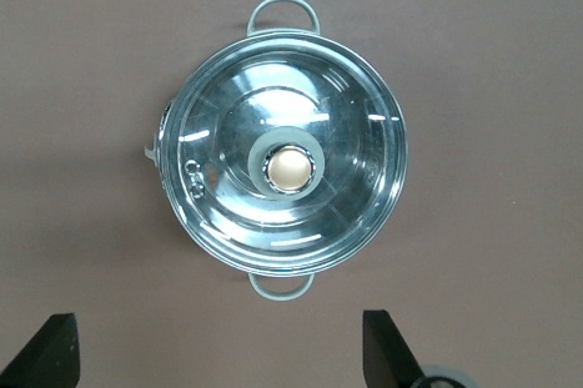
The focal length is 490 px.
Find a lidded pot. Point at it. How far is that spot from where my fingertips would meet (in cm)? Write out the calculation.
Where the fingertips would meet: at (221, 320), depth ≈ 16.4 cm
Lidded pot: at (281, 165), depth ≈ 41.9 cm
Ahead = object depth - fingertip depth = 41.9 - 16.4 = 25.5 cm
Right of the fingertips ≈ 3.6 cm
Down from the fingertips ≈ -4.1 cm
Distance = sqrt(ahead^2 + right^2 + down^2) = sqrt(25.5^2 + 3.6^2 + (-4.1)^2) = 26.1 cm
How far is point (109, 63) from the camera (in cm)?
58.2
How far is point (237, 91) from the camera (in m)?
0.550
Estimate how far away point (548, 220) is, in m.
0.625
